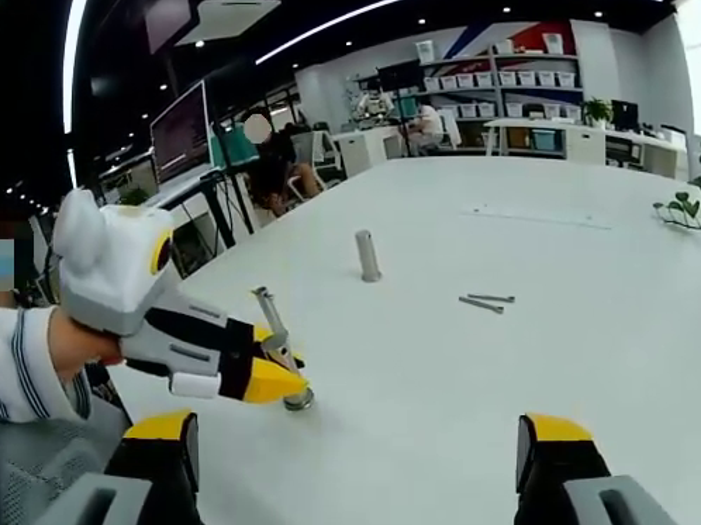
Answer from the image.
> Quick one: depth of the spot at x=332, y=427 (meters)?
0.20
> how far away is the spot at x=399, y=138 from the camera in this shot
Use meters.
3.73
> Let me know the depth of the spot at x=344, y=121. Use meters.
5.46
